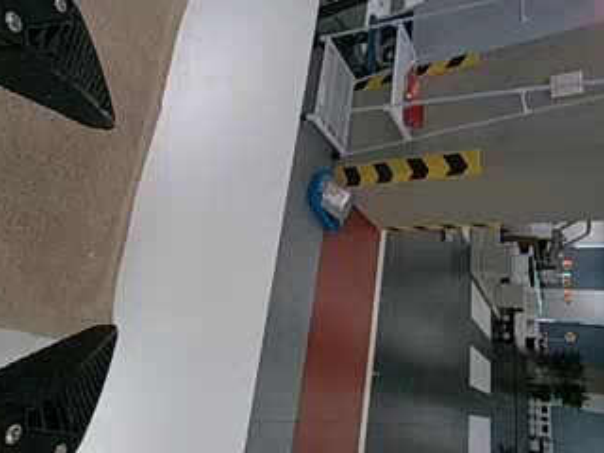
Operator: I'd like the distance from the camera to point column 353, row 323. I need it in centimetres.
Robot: Looking through the camera, point column 353, row 323 is about 265.0 cm away.
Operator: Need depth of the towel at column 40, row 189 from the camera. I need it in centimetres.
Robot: Measured from the camera, the towel at column 40, row 189 is 25.8 cm away.
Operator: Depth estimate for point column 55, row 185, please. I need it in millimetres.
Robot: Looking through the camera, point column 55, row 185 is about 266 mm away.
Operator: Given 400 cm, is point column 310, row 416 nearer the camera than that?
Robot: Yep
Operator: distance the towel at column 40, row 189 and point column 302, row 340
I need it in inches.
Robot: The Euclidean distance from the towel at column 40, row 189 to point column 302, row 340 measures 76.5 in.
